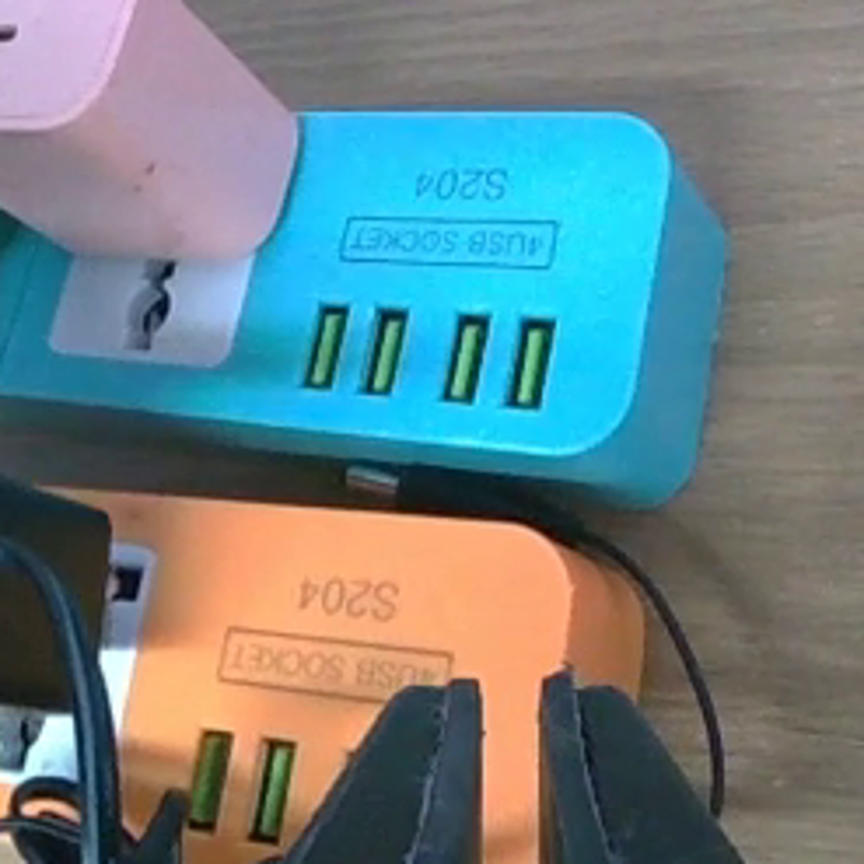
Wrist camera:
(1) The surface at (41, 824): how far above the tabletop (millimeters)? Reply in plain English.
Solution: It's 42 mm up.
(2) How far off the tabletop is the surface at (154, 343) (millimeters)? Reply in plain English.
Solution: Its height is 30 mm.
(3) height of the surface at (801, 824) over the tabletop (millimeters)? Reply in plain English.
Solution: It's 0 mm up.
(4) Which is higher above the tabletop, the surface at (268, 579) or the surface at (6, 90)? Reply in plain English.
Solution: The surface at (6, 90) is higher.
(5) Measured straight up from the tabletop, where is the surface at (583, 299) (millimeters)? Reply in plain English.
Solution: Its height is 31 mm.
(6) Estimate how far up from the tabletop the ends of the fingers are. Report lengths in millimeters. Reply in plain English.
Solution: The drop is 96 mm.
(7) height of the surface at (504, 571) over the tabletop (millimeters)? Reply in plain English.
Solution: It's 31 mm up.
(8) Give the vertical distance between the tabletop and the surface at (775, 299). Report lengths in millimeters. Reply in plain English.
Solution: Its height is 0 mm.
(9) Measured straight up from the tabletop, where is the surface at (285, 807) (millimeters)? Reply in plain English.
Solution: It's 31 mm up.
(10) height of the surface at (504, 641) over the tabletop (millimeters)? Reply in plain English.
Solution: It's 31 mm up.
